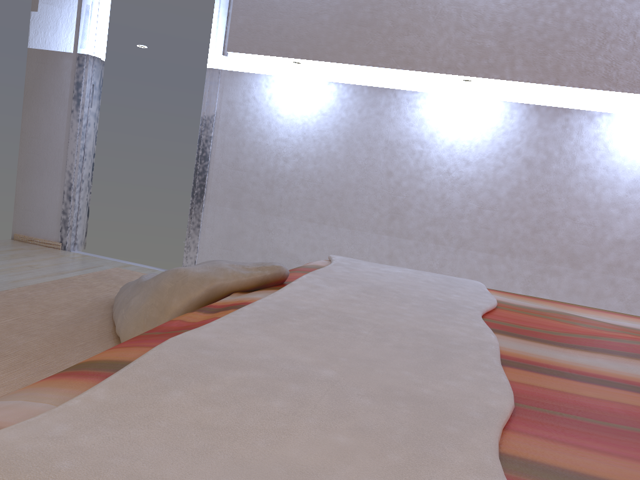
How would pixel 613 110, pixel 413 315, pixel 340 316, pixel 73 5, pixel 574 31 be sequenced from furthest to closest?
pixel 73 5, pixel 613 110, pixel 574 31, pixel 413 315, pixel 340 316

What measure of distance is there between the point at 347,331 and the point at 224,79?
108 inches

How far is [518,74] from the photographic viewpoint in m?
2.76

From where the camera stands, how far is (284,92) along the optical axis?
330 centimetres

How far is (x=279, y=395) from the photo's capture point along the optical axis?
2.16ft

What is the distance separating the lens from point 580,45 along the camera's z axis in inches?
105

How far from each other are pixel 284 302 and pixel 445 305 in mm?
433

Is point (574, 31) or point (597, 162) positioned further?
point (597, 162)

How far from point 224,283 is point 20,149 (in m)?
3.15

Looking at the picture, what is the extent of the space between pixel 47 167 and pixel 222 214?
132 centimetres

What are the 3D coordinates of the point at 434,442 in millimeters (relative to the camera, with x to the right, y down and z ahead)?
(124, 219, 600)

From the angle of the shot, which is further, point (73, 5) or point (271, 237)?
point (73, 5)

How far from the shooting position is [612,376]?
3.30ft

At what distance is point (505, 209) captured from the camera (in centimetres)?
303

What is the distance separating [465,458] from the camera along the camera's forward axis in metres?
0.58

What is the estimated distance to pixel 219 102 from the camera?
3407 mm

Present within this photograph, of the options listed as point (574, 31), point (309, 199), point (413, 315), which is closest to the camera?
point (413, 315)

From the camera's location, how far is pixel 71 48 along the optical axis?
3641mm

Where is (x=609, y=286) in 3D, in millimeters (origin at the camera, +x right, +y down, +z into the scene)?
(1528, 246, 2930)

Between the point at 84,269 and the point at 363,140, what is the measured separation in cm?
183

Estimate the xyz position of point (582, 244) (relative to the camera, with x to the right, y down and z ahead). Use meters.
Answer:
(1.39, 0.02, 2.95)

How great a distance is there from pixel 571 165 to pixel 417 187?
81 centimetres

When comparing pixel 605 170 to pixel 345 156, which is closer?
pixel 605 170
